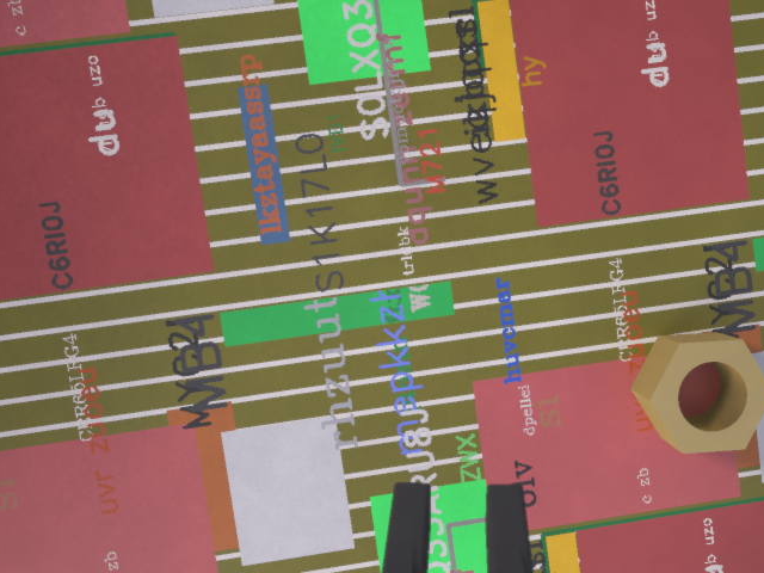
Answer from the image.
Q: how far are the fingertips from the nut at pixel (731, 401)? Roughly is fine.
The fingertips are 16 centimeters from the nut at pixel (731, 401).
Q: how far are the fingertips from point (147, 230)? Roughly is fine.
The fingertips are 17 centimeters from point (147, 230).
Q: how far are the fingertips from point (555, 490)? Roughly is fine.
The fingertips are 15 centimeters from point (555, 490).
